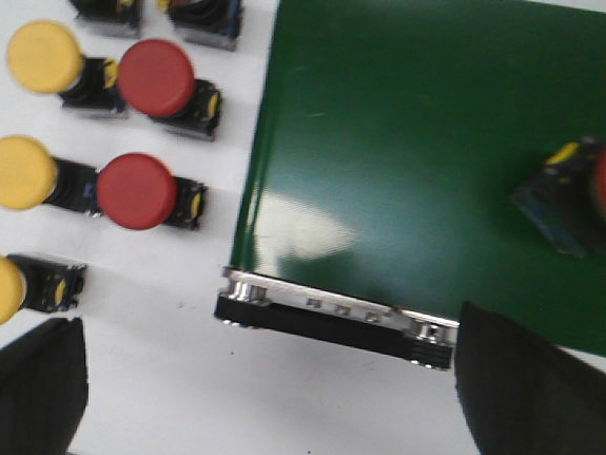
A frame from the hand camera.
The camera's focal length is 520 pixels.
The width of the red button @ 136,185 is 0.037 meters.
